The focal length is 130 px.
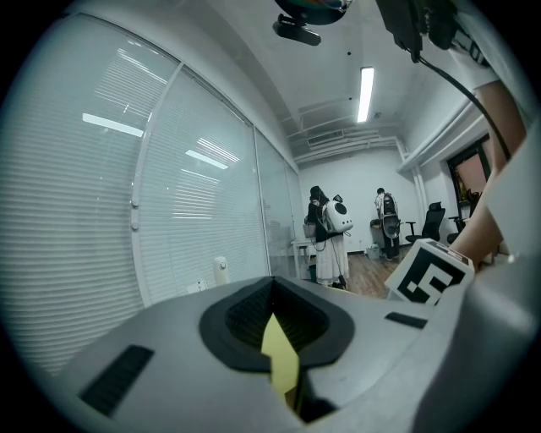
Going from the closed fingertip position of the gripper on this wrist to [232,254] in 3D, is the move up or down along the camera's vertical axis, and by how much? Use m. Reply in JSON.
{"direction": "down", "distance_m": 0.226}

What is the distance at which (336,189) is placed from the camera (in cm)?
315.2

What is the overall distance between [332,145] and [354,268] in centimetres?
288.6

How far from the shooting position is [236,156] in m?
1.031

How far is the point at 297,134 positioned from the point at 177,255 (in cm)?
330.4

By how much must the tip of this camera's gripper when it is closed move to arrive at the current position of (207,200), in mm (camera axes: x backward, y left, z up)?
(-624, 398, 146)

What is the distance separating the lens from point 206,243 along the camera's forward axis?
0.682 metres

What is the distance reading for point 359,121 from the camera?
206.9 cm

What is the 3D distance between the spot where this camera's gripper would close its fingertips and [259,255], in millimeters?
1086

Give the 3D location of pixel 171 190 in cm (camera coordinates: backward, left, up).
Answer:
(-53.3, 49.4, 12.1)

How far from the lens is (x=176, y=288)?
464 mm

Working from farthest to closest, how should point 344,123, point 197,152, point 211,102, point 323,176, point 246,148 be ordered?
point 323,176 > point 344,123 > point 246,148 > point 211,102 > point 197,152

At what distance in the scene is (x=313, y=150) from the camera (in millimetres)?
2958

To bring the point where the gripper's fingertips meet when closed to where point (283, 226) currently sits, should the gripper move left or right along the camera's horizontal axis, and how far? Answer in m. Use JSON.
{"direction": "right", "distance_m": 0.170}

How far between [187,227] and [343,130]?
3610 mm

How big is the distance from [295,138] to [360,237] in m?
3.062

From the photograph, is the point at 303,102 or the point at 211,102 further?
the point at 303,102

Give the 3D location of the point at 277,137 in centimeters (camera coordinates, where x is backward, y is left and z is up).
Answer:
(-217.5, -12.4, 145.8)

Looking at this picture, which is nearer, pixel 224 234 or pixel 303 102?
pixel 224 234

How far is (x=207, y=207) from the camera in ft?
2.383

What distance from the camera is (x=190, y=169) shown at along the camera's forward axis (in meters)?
0.640

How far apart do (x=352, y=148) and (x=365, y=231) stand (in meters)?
2.151

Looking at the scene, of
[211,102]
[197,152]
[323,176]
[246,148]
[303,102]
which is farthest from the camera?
[323,176]

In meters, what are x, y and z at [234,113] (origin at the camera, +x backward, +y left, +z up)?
(-1.048, 0.362, 1.009)

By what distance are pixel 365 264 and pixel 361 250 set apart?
665 millimetres

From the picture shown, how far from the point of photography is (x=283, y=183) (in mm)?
2060

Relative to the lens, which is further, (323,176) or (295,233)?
(323,176)
